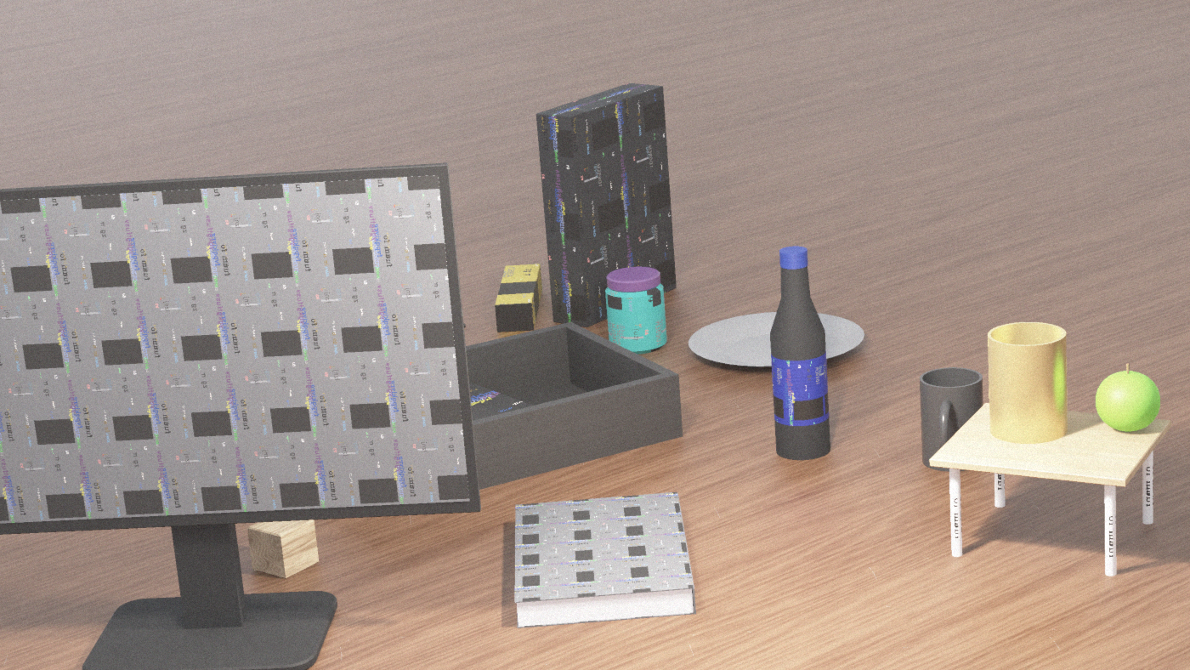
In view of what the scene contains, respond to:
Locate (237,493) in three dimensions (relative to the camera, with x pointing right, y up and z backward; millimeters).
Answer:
(-332, -147, -2192)

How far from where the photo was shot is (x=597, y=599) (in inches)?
87.18

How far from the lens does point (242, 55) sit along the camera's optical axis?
520.8 cm

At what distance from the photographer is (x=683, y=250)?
3428mm

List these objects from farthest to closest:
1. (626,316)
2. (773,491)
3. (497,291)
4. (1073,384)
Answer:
(497,291) → (626,316) → (1073,384) → (773,491)

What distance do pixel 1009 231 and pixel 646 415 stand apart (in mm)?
949

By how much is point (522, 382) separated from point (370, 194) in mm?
785

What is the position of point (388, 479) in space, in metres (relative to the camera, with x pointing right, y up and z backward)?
(-0.191, -0.133, -2.179)

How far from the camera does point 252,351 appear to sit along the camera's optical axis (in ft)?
7.049

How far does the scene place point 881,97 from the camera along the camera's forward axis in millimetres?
4316

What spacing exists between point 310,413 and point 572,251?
0.964 m

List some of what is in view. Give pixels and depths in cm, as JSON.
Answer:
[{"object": "mug", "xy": [947, 406], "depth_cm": 247.6}, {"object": "book", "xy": [602, 560], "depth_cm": 228.9}]

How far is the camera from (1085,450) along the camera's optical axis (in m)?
2.262

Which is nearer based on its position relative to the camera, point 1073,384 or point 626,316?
point 1073,384

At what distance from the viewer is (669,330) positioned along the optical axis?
3.068 metres

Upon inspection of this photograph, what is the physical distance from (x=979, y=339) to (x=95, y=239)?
1.238 metres

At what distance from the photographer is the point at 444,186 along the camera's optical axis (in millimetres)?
2091

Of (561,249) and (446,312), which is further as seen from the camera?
(561,249)
